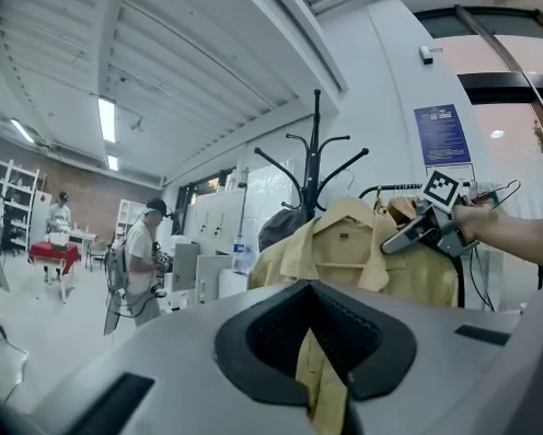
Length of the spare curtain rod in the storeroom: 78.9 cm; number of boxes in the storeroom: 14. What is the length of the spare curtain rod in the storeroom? 78.9 cm
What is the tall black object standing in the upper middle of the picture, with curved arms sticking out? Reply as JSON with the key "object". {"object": "coat rack"}
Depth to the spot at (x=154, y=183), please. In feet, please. 14.4 ft
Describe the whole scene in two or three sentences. A gripper is in the foreground of a bright indoor room, in front of a yellowish garment on a wooden hanger, while a hand reaches in from the right with another gripper-like device. A black coat rack stands behind the garment. On the left, two people stand farther back in the room, near a table with a red cover and some shelves.
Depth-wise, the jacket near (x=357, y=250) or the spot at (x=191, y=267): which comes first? the jacket near (x=357, y=250)
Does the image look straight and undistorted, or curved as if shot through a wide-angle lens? Curved, wide-angle distortion
